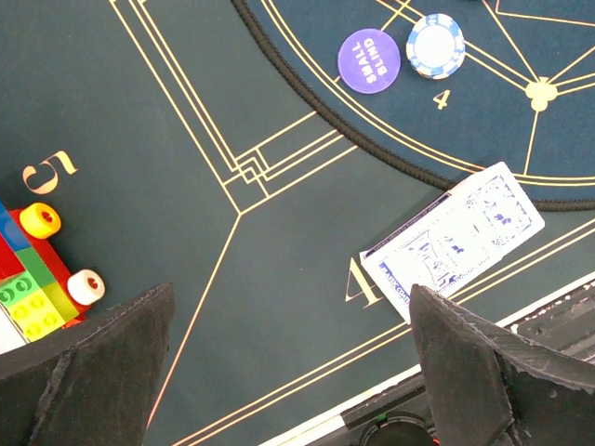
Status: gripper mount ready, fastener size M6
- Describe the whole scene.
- A dark green and navy mat with gold lines and numbers fills most of the view, with two dark gripper fingers at the bottom edge. A white rectangular item with blue printing lies on the right, and a purple disc and a blue-and-white chip sit near the top. Colourful toy bricks with wheels are at the left edge.
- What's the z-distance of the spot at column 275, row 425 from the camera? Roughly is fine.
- 36 centimeters.
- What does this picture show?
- It shows a gripper's view of a dark game mat with round chips, a white item printed in blue and some colourful toy bricks on it.
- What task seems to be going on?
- Possibly picking up items from a game mat
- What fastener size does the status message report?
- The reported fastener size is M6.
